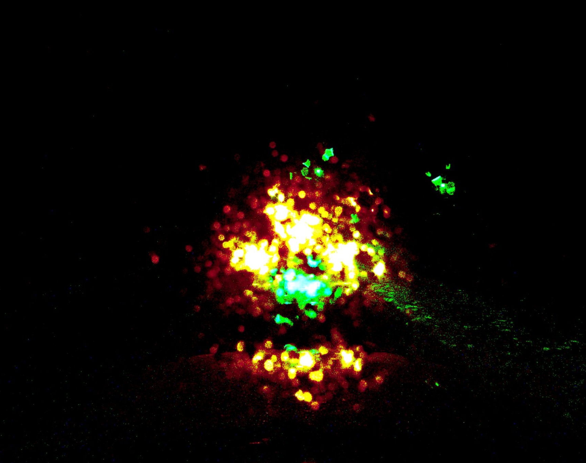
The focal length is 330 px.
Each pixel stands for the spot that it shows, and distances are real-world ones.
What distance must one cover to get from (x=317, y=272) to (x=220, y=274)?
6208 millimetres

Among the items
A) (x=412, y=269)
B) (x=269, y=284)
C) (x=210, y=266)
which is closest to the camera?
(x=269, y=284)

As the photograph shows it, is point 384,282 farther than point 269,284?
Yes

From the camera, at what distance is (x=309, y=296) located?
4.93 m

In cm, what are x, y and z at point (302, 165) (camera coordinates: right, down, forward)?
(144, -970, 4942)

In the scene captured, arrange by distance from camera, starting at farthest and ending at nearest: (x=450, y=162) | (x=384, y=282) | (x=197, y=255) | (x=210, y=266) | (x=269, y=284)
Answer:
(x=197, y=255)
(x=450, y=162)
(x=210, y=266)
(x=384, y=282)
(x=269, y=284)

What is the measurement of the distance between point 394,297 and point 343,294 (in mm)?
1905

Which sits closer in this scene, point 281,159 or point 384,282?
point 384,282

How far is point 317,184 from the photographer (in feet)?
162

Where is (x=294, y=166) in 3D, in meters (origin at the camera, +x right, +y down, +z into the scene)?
(0.16, -9.56, 49.58)

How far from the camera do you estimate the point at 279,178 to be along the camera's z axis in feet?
165

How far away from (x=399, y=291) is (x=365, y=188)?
20.3 metres

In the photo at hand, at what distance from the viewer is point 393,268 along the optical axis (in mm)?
10123

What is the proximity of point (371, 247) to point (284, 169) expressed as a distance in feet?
119

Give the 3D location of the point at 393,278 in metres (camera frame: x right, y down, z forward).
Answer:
(2.47, 1.16, 8.22)

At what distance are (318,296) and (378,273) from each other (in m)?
5.00

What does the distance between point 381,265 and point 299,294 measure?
22.0 feet

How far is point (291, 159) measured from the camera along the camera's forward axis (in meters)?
52.4

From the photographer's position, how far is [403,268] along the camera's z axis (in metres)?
10.1

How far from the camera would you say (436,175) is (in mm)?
18655

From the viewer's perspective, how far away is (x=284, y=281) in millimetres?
4966

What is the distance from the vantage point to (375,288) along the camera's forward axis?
7.25 m

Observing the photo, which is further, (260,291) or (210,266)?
(210,266)
